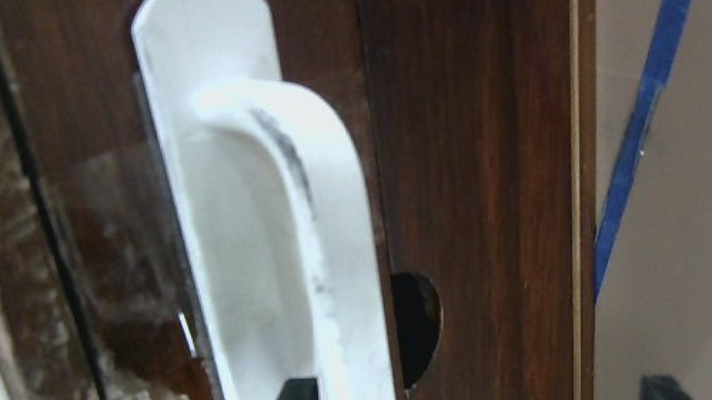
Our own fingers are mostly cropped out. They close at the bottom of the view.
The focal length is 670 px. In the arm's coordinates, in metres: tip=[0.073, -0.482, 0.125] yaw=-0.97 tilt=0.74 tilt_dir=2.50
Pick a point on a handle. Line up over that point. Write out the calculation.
Handle: at (326, 323)
Where the gripper would land: (694, 228)
Offset right in the picture ≈ -0.010 m
Offset up in the picture ≈ 0.033 m, after correcting for the viewing angle (in raw pixels, the point is below the landing spot)
Picture right, in the arm's axes = (cos(yaw), sin(yaw)) = (cos(-0.97), sin(-0.97)) = (0.565, -0.825)
Picture up, in the arm's axes = (-sin(yaw), cos(yaw)) = (0.825, 0.565)
Move = offset right × picture right + offset up × picture up = -0.010 × (0.565, -0.825) + 0.033 × (0.825, 0.565) = (0.022, 0.027) m
Goal = tip + move = (0.073, -0.482) + (0.022, 0.027) = (0.095, -0.455) m
Distance to move = √(0.022² + 0.027²) = 0.035 m
Lined up before the move (within 0.02 m)? 0.035 ≥ 0.02, so no
